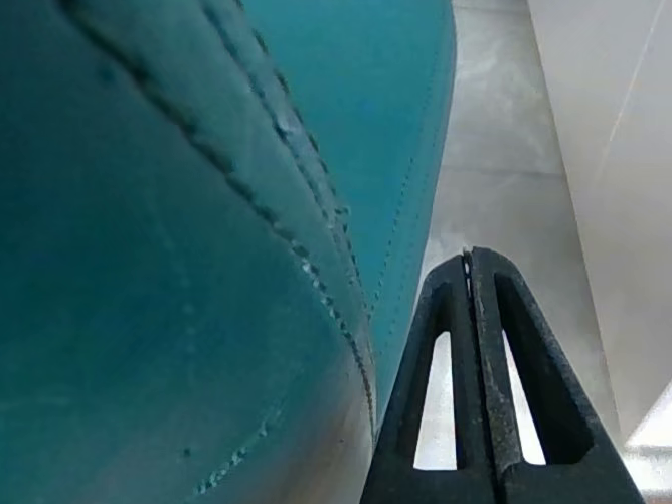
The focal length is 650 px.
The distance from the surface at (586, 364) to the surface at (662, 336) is 19.4cm.
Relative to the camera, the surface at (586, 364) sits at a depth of 84.7cm.
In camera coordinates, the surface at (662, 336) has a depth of 66.4cm.
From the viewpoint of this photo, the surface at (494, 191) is 110.8cm away.
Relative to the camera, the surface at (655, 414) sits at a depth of 66.6cm.
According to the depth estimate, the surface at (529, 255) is 99.9cm from the camera.
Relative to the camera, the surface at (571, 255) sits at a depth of 100.0cm.
